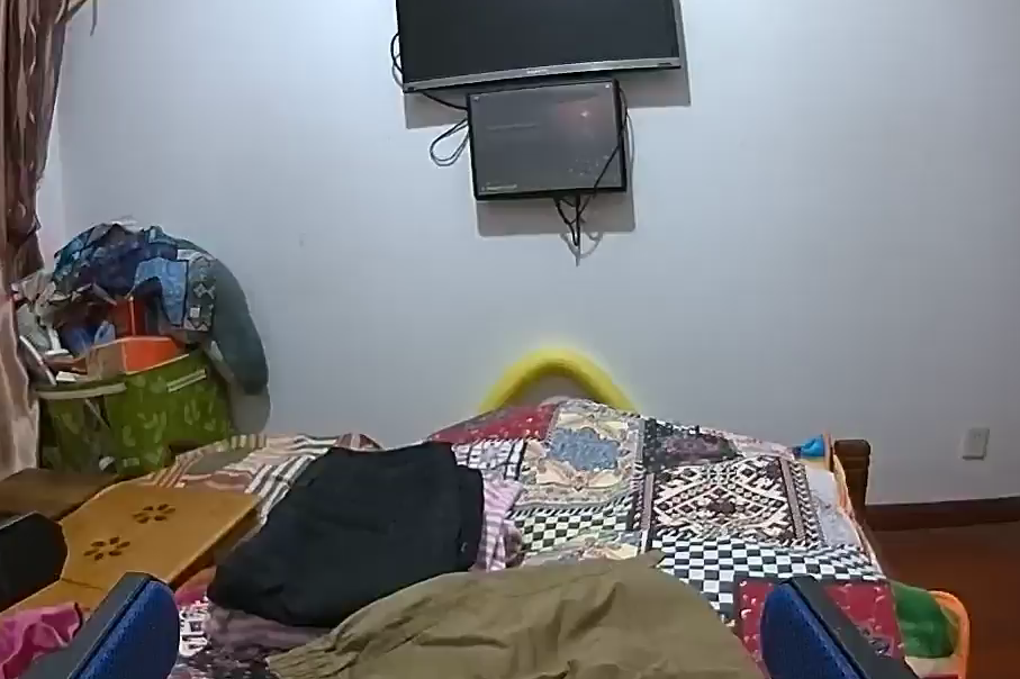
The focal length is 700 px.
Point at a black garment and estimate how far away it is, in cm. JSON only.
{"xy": [363, 527], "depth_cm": 67.0}
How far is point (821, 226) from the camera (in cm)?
160.8
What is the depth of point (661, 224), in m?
1.71
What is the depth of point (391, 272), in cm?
192.1
